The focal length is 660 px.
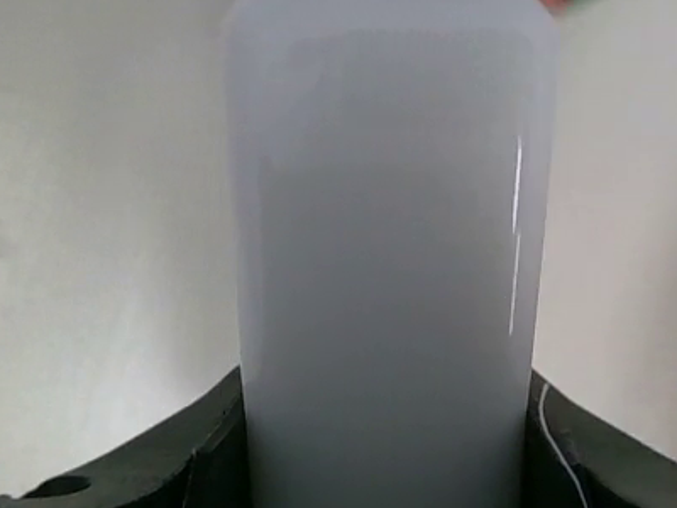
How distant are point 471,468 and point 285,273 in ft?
0.14

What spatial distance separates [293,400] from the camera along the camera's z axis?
0.10 m

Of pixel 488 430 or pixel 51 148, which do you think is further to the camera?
pixel 51 148

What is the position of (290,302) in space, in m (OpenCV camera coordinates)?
(-0.007, 0.007, 0.095)

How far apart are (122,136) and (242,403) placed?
4.88 inches

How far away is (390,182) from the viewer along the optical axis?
9.0cm

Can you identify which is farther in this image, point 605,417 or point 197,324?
point 605,417

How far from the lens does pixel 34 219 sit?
203 millimetres

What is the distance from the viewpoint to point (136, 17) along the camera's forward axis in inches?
7.84

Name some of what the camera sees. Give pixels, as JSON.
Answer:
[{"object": "pale pink clear bottle", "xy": [390, 237]}]

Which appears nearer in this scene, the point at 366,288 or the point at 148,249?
the point at 366,288

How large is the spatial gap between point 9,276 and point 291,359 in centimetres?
14.0

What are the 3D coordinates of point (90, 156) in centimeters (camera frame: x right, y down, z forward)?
(-7.3, -2.9, 20.3)

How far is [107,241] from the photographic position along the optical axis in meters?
0.21

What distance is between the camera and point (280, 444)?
10.2cm

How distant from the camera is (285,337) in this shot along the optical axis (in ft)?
0.32

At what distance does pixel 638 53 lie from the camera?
0.25m

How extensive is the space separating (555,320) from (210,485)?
206mm
